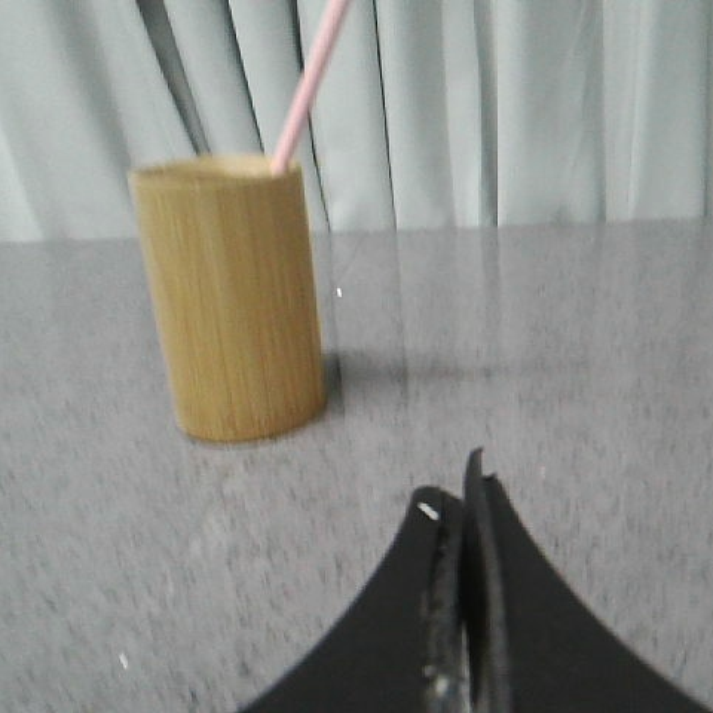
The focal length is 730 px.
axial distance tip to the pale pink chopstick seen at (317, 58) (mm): 249
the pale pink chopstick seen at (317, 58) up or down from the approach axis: up
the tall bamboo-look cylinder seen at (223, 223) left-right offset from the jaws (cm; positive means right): -10.5
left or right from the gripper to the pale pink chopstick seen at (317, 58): left
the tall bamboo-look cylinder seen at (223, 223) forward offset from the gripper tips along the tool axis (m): 0.231
